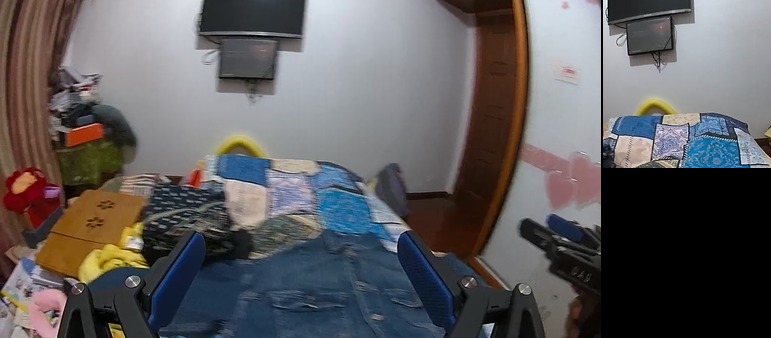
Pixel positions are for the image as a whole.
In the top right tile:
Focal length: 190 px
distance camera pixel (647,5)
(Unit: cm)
154.0
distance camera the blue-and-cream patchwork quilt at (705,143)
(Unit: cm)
76.6
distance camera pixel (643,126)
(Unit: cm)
93.3
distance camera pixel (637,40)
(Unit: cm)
157.5
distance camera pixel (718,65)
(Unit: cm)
165.8
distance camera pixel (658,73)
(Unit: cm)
168.7
